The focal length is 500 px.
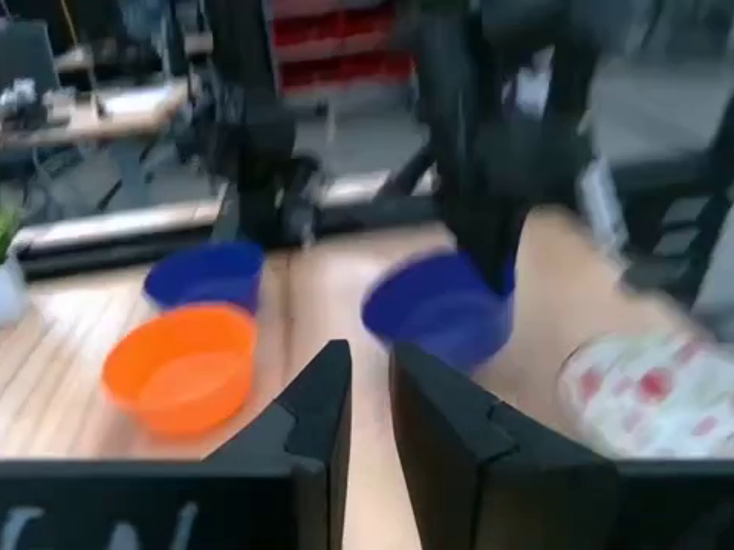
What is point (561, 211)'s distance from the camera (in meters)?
0.625

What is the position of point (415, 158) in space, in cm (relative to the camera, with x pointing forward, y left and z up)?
(57.8, -5.4, 13.4)

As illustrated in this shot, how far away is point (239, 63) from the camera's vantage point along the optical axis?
1.612 ft

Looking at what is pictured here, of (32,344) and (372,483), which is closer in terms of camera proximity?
(372,483)

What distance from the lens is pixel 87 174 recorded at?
8.353ft

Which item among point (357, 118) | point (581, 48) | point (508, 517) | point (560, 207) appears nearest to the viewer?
point (508, 517)

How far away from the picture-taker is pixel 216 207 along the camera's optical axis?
70.1 cm

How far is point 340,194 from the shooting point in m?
0.683

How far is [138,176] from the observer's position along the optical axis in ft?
7.395

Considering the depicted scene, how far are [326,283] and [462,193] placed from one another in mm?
217

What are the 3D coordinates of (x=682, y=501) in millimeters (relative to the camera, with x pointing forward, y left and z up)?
(37, -23, -16)

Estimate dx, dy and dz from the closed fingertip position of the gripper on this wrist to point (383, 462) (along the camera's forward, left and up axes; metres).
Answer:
(0.221, -0.009, -0.105)

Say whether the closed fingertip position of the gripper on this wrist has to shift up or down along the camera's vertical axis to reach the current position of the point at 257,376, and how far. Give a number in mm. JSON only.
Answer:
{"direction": "down", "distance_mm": 65}

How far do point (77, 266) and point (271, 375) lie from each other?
0.348 metres

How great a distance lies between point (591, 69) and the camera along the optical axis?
560mm

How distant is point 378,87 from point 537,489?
3959 mm

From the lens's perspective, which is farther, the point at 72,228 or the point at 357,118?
the point at 357,118

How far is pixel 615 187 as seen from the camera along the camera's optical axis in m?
0.632

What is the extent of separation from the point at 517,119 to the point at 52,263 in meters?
0.562

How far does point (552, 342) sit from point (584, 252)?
16.1 cm

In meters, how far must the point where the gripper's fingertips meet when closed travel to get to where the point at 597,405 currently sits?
0.273

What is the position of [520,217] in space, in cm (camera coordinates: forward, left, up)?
(36.9, -11.0, 4.1)

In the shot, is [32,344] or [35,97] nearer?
[32,344]

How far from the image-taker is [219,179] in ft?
1.810

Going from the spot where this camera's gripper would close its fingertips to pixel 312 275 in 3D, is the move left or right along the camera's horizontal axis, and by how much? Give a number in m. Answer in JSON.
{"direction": "left", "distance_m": 0.062}

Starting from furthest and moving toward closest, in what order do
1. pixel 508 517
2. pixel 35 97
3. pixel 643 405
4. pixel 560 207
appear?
pixel 35 97 → pixel 560 207 → pixel 643 405 → pixel 508 517

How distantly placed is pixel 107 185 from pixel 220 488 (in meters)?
2.965
